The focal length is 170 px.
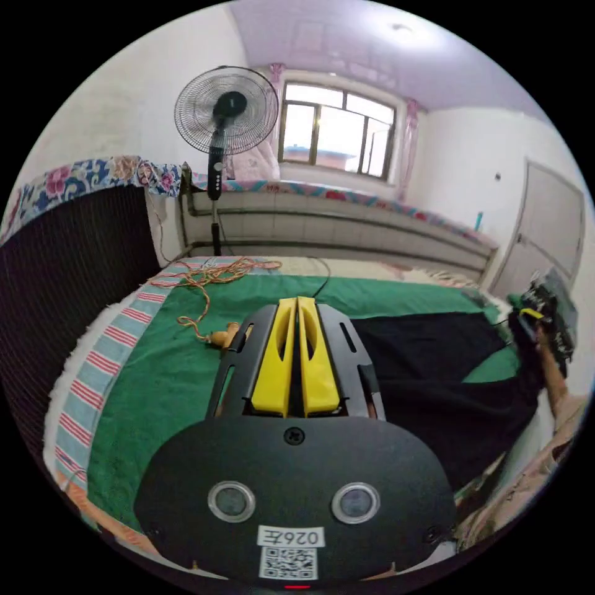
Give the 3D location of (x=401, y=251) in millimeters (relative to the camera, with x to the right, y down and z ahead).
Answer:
(919, -461, 1384)

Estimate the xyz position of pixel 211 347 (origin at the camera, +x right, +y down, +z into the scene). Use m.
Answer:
(-0.212, 0.105, 0.380)

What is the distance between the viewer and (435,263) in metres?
1.48

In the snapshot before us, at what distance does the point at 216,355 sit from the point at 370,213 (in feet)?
4.38

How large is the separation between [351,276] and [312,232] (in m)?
0.65

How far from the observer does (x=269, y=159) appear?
5.674ft

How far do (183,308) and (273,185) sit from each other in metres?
0.97

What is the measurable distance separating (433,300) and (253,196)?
121.4 centimetres

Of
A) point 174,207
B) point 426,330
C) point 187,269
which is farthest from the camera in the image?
point 174,207

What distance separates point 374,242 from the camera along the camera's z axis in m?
1.32

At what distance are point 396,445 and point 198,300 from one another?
0.58m

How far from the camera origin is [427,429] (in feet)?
0.77

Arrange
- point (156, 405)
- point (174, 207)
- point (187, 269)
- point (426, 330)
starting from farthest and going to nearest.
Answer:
point (174, 207) > point (187, 269) > point (426, 330) > point (156, 405)

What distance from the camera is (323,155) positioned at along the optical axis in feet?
8.18

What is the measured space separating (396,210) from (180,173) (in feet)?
5.14

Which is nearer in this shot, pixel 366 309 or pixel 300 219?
pixel 366 309

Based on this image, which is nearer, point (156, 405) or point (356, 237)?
point (156, 405)

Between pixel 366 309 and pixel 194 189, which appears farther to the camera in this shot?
pixel 194 189

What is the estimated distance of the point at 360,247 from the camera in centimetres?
133.4

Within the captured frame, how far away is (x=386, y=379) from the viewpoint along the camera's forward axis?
1.106 feet

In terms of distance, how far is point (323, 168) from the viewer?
101.28 inches

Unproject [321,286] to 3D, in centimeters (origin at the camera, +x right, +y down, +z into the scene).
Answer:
(7.6, -5.7, 60.0)

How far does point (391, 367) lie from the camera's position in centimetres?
36.3
